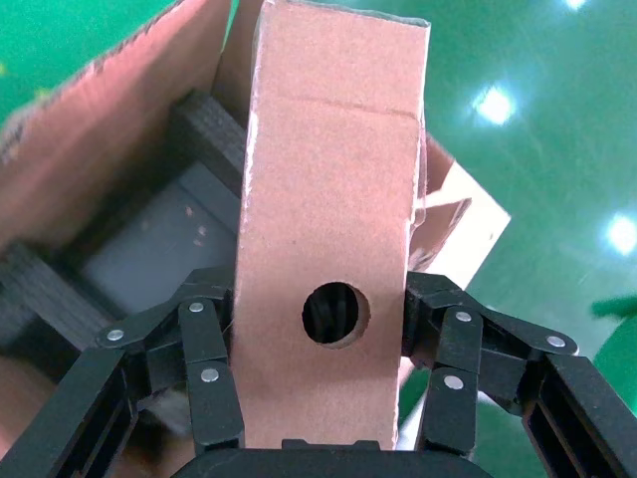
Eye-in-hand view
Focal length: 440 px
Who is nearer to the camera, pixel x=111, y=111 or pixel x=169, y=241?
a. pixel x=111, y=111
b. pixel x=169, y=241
a. pixel x=111, y=111
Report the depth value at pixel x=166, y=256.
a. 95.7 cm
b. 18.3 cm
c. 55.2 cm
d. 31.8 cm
c. 55.2 cm
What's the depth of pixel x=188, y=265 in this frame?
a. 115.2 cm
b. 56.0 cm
b. 56.0 cm
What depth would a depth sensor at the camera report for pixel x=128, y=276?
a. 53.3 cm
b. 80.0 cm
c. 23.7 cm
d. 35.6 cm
a. 53.3 cm
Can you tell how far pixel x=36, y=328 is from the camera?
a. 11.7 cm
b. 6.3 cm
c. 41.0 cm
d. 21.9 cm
c. 41.0 cm
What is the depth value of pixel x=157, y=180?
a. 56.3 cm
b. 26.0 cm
a. 56.3 cm
